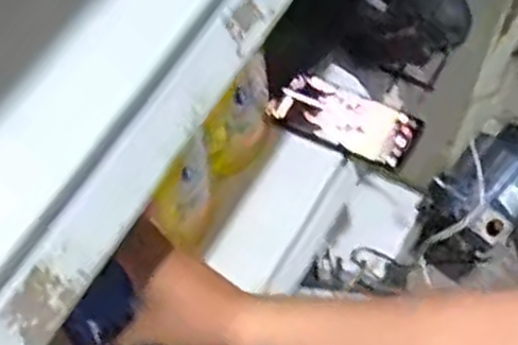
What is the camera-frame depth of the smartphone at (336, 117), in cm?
81.1
